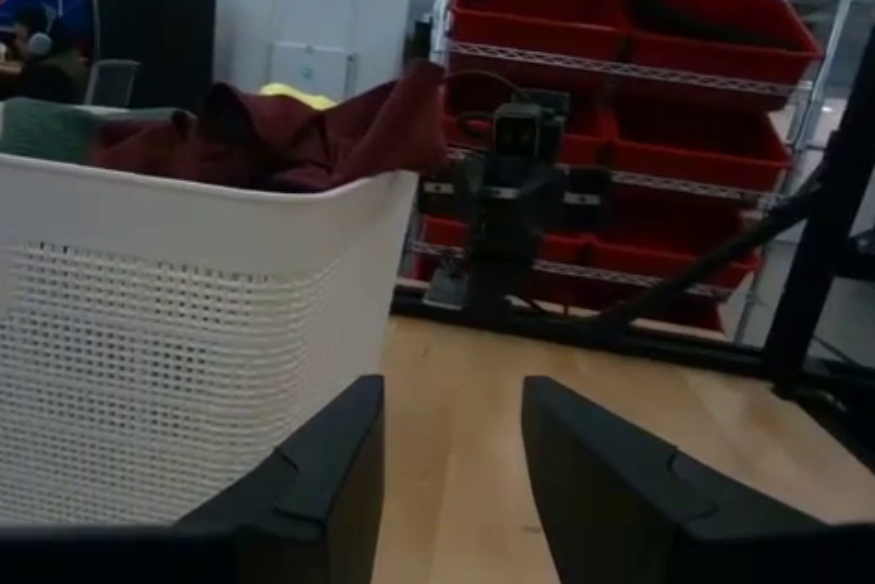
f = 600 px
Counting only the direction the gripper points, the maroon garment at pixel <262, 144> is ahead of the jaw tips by 7.4 in.
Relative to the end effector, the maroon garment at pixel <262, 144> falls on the left.
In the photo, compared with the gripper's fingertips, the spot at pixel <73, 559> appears lower.
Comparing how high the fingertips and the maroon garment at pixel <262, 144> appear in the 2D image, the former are lower.
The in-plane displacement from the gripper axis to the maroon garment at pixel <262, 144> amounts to 3.0 in left and 1.1 in up.
